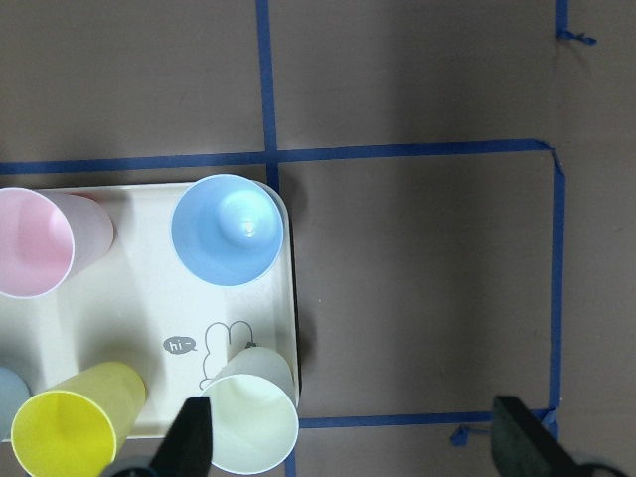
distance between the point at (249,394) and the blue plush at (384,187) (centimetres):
Not in this picture.
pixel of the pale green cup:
(253,423)
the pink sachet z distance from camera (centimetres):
No pink sachet in this image.
